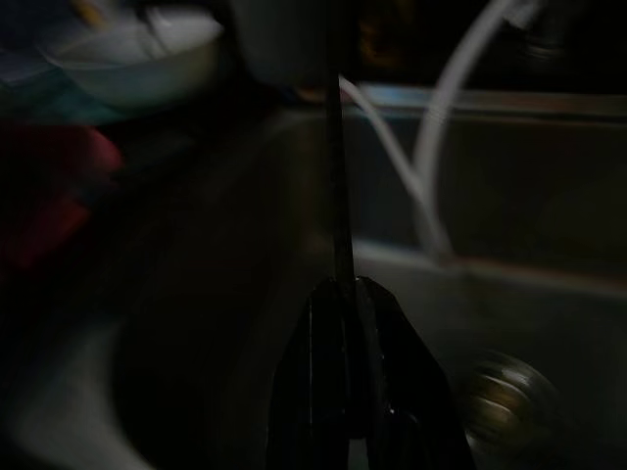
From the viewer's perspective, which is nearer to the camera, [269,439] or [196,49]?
[269,439]

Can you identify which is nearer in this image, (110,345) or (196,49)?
(110,345)

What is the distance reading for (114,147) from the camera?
27.0cm

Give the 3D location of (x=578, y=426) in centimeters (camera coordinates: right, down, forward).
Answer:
(23.9, 17.8, 35.9)

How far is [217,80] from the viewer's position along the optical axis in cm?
37.3

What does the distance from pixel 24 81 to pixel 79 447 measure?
36.0 centimetres

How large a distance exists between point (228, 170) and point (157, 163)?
0.069 m

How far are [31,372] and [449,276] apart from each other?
1.322ft

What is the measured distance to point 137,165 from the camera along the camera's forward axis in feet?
0.941

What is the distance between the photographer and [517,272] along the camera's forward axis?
17.86 inches

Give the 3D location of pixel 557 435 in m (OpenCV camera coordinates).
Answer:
(0.219, 0.184, 0.355)

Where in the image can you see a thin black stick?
(338, 177)

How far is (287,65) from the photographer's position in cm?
38.7

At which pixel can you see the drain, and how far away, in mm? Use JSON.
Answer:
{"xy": [505, 407], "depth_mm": 374}

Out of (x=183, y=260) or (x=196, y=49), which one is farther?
(x=196, y=49)

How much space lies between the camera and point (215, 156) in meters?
0.336

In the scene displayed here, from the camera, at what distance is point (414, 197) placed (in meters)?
0.442

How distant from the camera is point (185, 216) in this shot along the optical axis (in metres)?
0.298

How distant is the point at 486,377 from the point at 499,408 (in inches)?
1.17
